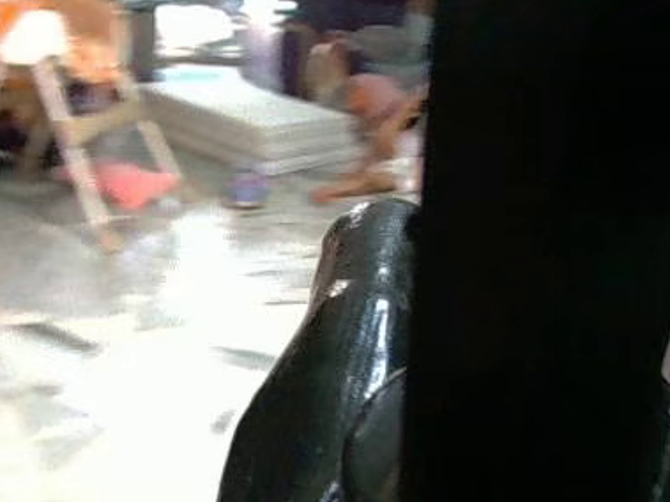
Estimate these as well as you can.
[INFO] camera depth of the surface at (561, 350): 2.6 inches
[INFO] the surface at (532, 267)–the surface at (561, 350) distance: 0.3 inches
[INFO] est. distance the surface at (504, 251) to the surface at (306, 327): 1.0 inches
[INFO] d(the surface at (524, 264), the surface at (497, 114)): 0.6 inches
